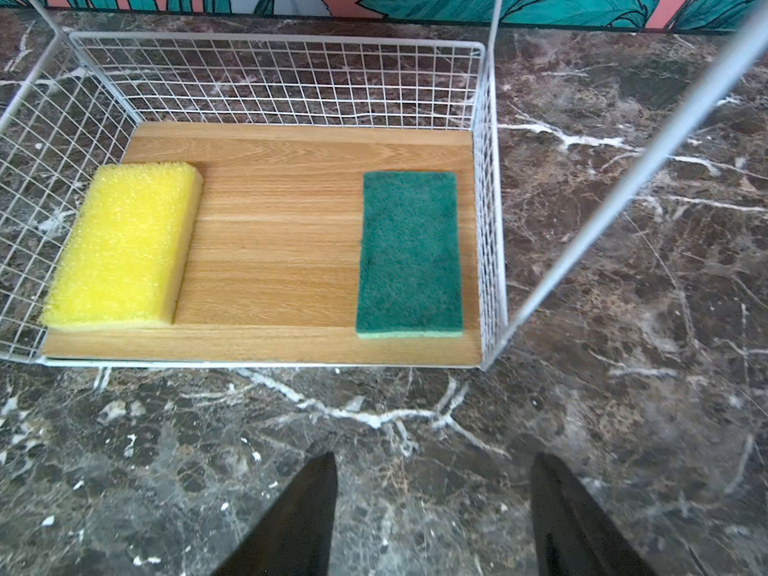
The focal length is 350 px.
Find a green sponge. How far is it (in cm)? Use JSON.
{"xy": [411, 253], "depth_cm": 24.2}
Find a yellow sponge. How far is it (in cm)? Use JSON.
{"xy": [123, 244], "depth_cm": 24.0}
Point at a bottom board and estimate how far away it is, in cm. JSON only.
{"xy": [280, 210], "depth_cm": 27.7}
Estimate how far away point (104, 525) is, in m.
0.207
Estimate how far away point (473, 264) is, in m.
0.264
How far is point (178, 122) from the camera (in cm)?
30.8
